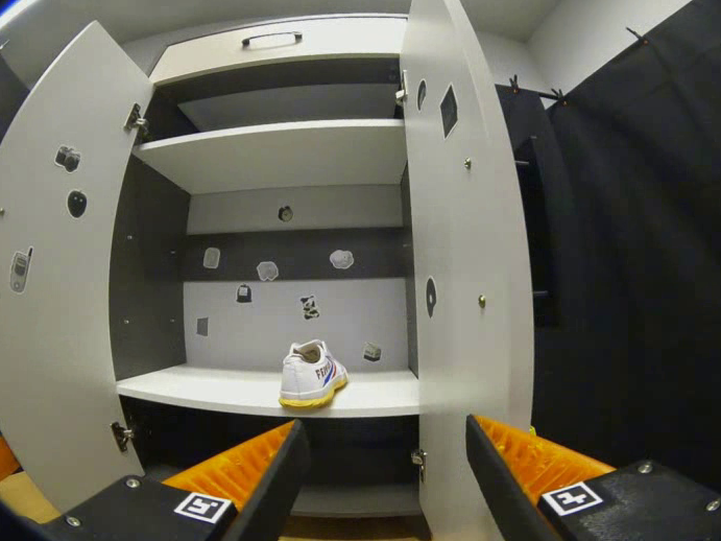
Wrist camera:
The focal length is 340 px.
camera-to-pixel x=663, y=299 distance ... 22 inches.
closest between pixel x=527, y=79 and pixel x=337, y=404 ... Pixel x=337, y=404.
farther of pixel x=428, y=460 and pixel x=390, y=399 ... Pixel x=390, y=399.
